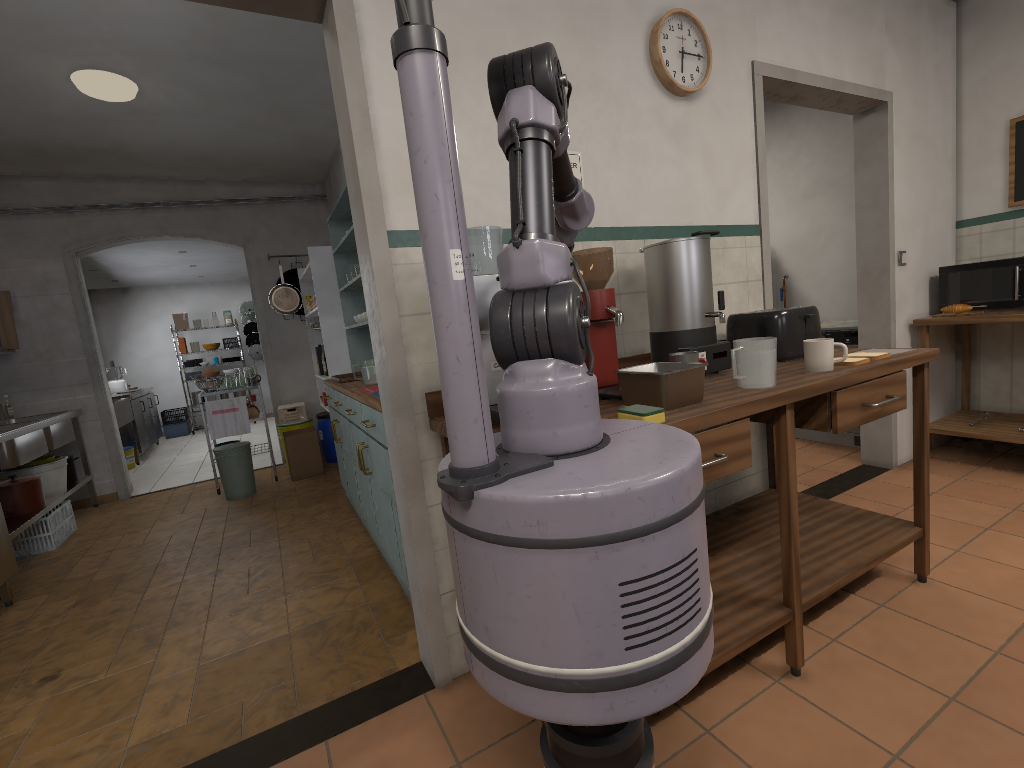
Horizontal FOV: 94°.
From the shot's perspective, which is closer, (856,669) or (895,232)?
(856,669)

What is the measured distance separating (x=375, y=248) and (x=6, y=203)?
444.8 centimetres

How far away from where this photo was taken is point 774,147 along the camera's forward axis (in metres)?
4.01

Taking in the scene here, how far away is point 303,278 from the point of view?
4434mm

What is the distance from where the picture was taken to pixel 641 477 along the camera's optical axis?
49.2cm

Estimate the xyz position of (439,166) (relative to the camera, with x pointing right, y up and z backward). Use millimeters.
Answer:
(-74, 223, -489)

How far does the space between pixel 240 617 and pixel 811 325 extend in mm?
2661

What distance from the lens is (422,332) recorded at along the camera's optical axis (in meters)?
1.46

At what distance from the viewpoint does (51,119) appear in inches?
118.79

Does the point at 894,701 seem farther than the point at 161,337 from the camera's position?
No

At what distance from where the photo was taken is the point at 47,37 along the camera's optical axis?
2.28 m

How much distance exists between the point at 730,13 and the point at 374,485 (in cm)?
258.6

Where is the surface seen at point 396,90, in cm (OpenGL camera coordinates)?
(-33.5, 85.2, -138.1)

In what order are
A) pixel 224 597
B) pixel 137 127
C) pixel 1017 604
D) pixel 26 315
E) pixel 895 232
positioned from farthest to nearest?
pixel 26 315 → pixel 137 127 → pixel 895 232 → pixel 224 597 → pixel 1017 604

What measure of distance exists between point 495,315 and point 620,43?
5.516 feet

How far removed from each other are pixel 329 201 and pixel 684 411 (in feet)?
15.22

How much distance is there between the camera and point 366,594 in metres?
2.16

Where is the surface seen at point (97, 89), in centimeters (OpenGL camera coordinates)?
(-230.4, 163.7, -264.4)

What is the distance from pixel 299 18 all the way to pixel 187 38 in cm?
160.0

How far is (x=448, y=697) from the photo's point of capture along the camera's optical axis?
1.50 m

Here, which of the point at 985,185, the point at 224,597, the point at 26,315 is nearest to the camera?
the point at 224,597

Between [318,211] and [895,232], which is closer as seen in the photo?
[895,232]

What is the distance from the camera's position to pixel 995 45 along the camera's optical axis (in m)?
2.80
